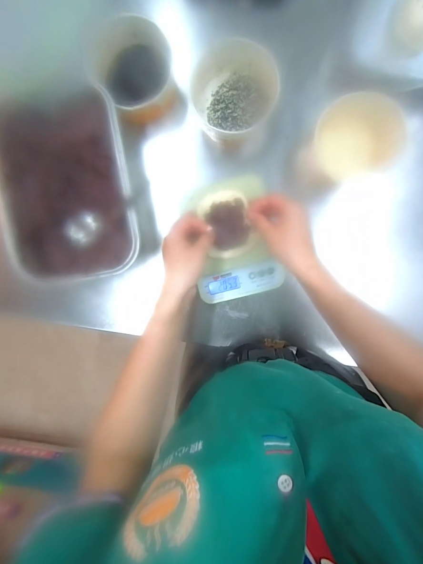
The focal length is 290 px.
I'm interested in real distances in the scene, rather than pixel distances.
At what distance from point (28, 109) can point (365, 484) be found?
0.57 meters

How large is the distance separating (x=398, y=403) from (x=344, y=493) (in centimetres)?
20.1

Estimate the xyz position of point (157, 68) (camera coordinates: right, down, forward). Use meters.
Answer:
(-0.087, -0.344, 0.460)

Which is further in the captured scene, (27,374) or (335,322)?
(27,374)

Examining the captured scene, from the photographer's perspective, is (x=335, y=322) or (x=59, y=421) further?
(x=59, y=421)

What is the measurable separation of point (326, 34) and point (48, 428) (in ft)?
5.92

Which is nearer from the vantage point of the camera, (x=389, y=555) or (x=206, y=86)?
(x=389, y=555)

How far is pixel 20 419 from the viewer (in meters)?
1.39

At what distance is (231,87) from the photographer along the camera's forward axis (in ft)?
1.53

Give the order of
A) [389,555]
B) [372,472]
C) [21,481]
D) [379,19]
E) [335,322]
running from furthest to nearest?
[21,481] > [379,19] > [335,322] > [372,472] > [389,555]

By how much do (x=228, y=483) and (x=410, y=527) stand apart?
0.10 metres

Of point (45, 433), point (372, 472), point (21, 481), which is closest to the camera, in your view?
point (372, 472)

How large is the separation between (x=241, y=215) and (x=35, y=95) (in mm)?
352

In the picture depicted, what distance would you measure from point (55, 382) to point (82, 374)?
0.416ft

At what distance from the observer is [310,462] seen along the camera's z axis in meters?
0.19

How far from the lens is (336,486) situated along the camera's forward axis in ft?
0.58

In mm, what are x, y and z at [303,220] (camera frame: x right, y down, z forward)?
(119, -80, 371)

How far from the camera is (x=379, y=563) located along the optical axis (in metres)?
0.15

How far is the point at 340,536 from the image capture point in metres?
0.16

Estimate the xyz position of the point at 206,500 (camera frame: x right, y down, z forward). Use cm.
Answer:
(-0.3, 13.5, 17.7)

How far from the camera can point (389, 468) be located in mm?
168

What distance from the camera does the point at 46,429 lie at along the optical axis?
1.43 meters

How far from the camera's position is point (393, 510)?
15.6cm
